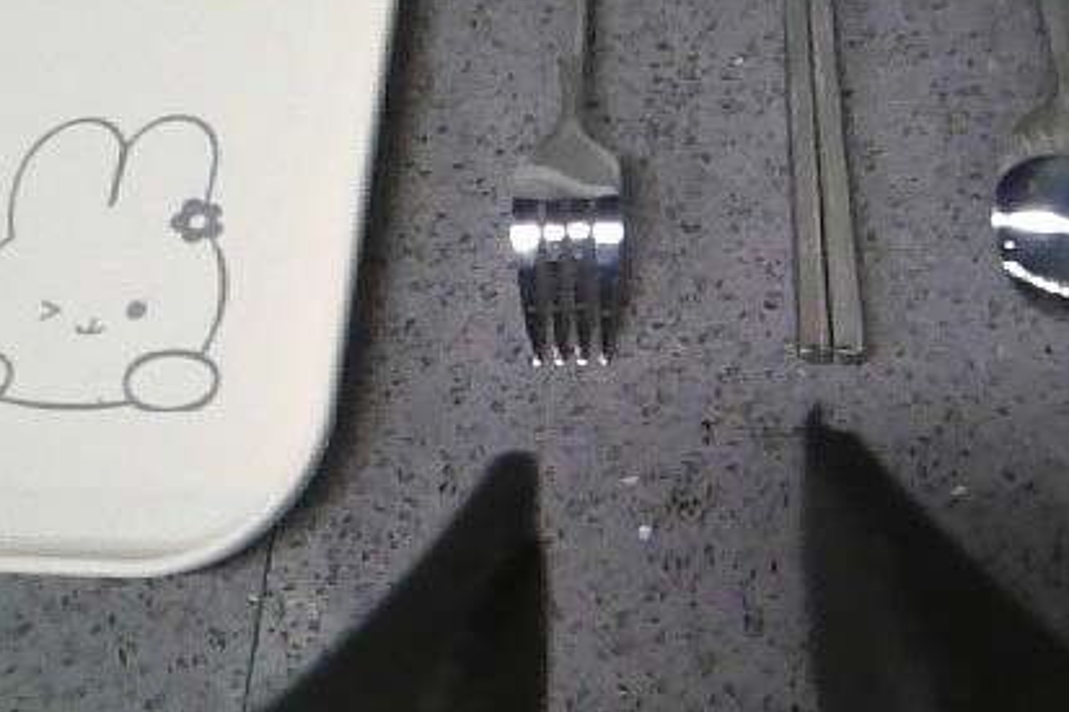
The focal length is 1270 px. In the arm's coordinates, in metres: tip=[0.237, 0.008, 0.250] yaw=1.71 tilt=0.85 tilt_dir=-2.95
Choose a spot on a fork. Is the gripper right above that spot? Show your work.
Fork: pixel (565, 185)
Going straight down, the gripper lands at: (733, 708)
Gap right in the image ≈ -0.030 m
Gap up in the image ≈ 0.102 m
Image right, in the arm's axes = (cos(yaw), sin(yaw)) = (cos(1.71), sin(1.71)) = (-0.139, 0.990)
Image up, in the arm's axes = (-sin(yaw), cos(yaw)) = (-0.990, -0.139)
Move = gap right × image right + gap up × image up = -0.030 × (-0.139, 0.990) + 0.102 × (-0.990, -0.139) = (-0.097, -0.044) m
Target = tip + move = (0.237, 0.008) + (-0.097, -0.044) = (0.140, -0.036) m
Length of the move = √((-0.097)² + (-0.044)²) = 0.107 m
Lined up (within 0.02 m)? 0.107 ≥ 0.02, so no
